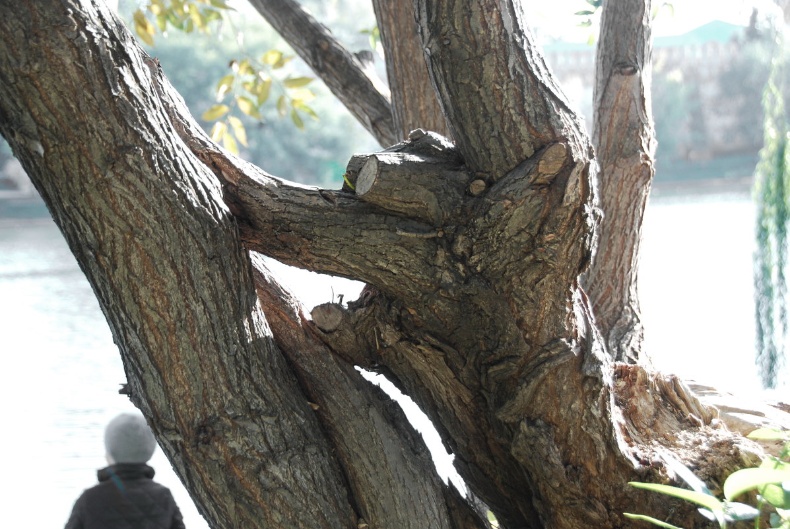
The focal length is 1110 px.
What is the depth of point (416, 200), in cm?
255.4
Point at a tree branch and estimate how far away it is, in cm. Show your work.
Location: (331, 212)
Edges: (167, 111), (442, 251)
Apparent size = sqrt((442 - 167)**2 + (251 - 111)**2) = 309 px
True size ~ 73.3 cm
Depth = focal length * true size / apparent size = 1110 * 73.3 / 309 = 263.3 cm
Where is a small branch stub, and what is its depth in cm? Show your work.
Location: (414, 179)
Edges: (356, 177), (466, 181)
Apparent size = sqrt((466 - 356)**2 + (181 - 177)**2) = 110 px
True size ~ 25.4 cm
Depth = focal length * true size / apparent size = 1110 * 25.4 / 110 = 256.3 cm
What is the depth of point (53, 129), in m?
2.36
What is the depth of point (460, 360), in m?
2.65
